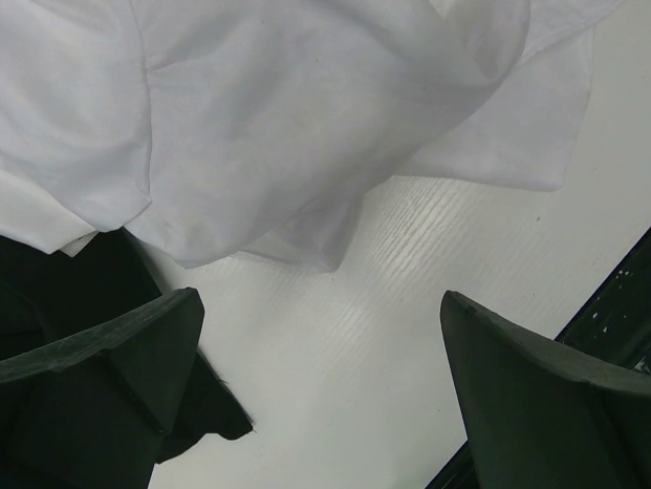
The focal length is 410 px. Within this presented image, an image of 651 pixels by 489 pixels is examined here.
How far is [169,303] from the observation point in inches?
5.10

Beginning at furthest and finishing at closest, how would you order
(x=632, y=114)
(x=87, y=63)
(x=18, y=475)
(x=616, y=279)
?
(x=616, y=279) > (x=632, y=114) > (x=87, y=63) > (x=18, y=475)

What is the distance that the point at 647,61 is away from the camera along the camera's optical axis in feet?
0.846

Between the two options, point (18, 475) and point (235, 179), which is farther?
point (235, 179)

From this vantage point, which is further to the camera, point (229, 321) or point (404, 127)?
point (229, 321)

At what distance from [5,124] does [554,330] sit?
36.1cm

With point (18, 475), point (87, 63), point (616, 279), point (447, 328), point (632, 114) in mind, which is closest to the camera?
point (18, 475)

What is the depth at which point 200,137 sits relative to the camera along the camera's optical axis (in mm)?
197

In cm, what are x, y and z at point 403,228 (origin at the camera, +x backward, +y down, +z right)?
(-28.7, -1.1, 5.4)

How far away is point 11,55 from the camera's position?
7.43 inches

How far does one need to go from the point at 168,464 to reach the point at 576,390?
359 mm

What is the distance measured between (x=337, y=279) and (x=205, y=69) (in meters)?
0.164

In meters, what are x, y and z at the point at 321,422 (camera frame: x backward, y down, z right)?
(-0.327, 0.143, -0.003)

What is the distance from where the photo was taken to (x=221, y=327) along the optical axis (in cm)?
30.8

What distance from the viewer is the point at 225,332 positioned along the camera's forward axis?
0.309m

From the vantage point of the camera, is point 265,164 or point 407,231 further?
point 407,231

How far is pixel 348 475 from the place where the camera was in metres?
0.340

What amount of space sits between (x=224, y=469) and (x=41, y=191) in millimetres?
255

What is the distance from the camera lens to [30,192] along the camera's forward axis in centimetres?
22.8

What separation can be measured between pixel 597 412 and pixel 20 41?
0.250 metres

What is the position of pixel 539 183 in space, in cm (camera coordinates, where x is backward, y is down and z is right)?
(-26.2, -4.0, 13.8)

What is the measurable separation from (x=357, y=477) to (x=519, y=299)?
19.9 centimetres

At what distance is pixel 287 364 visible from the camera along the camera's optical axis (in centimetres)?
31.5
